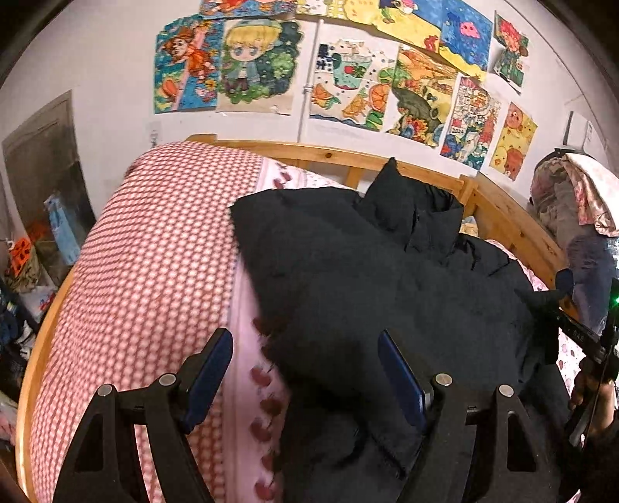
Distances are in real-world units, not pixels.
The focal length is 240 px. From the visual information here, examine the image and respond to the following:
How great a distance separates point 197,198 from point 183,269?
0.338 ft

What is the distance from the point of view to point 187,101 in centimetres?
62.3

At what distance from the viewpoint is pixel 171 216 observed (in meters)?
0.24

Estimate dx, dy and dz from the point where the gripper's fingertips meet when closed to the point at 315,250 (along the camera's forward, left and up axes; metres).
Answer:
(0.096, -0.009, 0.052)

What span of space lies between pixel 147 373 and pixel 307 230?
200 mm

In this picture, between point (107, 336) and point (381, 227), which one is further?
point (381, 227)

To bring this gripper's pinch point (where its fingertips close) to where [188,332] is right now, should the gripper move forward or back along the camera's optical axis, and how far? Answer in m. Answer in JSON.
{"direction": "forward", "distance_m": 0.049}

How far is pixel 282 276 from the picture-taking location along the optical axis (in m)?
0.21

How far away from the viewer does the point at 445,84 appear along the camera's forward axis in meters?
0.56

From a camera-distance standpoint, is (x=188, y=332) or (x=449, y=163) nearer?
(x=188, y=332)

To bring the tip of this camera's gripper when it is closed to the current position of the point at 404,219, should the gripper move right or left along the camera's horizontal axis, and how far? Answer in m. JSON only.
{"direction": "right", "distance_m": 0.137}

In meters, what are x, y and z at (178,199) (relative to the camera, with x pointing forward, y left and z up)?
(0.252, 0.156, 0.084)

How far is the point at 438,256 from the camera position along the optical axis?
1.096 ft

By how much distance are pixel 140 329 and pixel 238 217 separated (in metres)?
0.16

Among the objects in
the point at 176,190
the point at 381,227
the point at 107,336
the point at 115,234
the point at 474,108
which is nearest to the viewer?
the point at 107,336

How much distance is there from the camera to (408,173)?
30.69 inches

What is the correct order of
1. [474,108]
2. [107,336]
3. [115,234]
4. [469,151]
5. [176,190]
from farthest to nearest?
[469,151], [474,108], [176,190], [115,234], [107,336]

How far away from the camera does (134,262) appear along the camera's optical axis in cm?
19.3

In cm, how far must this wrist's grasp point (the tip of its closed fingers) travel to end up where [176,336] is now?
11.8

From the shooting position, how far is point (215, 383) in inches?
3.46

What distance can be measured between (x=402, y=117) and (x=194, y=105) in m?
0.74

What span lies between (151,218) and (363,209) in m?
0.27

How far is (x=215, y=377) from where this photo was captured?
0.09 metres

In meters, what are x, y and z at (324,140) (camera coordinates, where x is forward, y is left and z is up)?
(0.757, -0.062, 0.450)

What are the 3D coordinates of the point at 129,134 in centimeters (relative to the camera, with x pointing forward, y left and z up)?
(67.3, 74.2, 55.8)

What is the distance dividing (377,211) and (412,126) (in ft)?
2.14

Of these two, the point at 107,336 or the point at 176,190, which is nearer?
the point at 107,336
